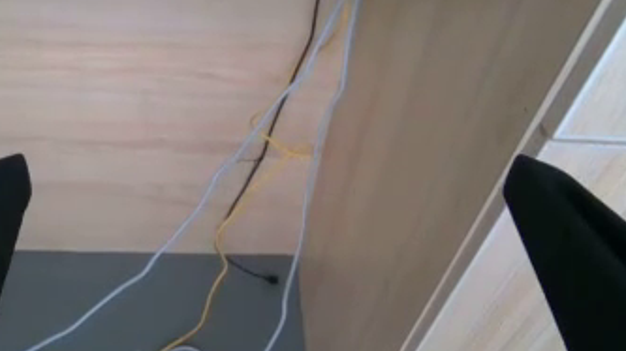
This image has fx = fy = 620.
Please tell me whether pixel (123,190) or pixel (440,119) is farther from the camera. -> Pixel (123,190).
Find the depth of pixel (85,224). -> 1222 mm.
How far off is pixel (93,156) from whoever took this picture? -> 1093 mm.
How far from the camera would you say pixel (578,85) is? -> 412 mm.
